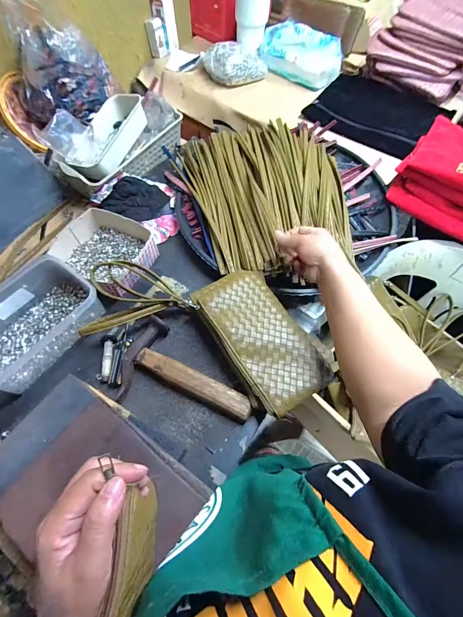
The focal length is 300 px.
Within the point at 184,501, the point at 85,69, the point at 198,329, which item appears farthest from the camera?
the point at 85,69

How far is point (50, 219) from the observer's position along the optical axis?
2.076ft

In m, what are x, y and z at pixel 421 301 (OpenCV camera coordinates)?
(0.468, -0.018, 0.733)

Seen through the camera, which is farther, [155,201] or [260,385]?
[155,201]

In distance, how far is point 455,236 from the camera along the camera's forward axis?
23.64 inches

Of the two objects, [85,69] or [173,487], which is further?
[85,69]

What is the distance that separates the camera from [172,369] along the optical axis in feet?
1.399

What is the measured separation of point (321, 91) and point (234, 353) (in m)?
0.797

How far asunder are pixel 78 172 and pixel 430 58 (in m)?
0.875

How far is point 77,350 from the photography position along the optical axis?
0.465 m

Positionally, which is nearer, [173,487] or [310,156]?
[173,487]

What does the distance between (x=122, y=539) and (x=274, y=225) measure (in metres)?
0.461

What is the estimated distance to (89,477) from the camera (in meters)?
0.208

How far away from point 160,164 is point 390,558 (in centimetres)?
76.2

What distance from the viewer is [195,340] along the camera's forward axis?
0.476 m

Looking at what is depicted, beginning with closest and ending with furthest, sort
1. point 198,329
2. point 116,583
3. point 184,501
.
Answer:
1. point 116,583
2. point 184,501
3. point 198,329

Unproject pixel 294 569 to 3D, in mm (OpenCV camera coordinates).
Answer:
(37, 155, 176)

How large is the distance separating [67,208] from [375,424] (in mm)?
697

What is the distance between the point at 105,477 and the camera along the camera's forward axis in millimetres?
210

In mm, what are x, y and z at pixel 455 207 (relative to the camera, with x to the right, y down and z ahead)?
(434, -197, 577)

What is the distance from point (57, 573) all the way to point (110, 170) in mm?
615

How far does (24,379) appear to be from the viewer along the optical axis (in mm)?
449

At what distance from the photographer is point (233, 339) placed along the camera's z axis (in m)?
0.416
